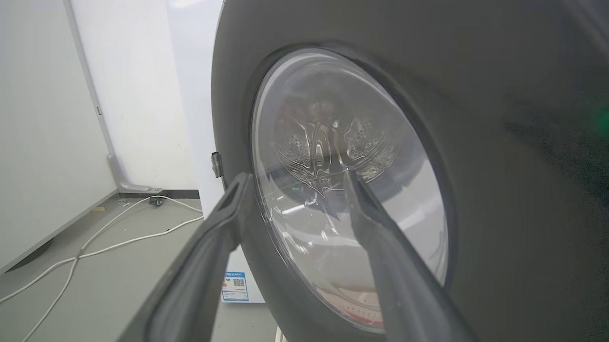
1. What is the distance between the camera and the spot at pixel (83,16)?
Maybe 894 millimetres.
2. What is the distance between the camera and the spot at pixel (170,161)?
Maybe 1143 millimetres.
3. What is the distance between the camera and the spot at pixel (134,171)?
Maybe 1163 millimetres.
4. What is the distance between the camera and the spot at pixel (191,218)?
Maybe 1067 millimetres.
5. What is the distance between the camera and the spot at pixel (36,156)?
Maybe 794 millimetres.
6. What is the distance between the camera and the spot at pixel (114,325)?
Maybe 615 millimetres.
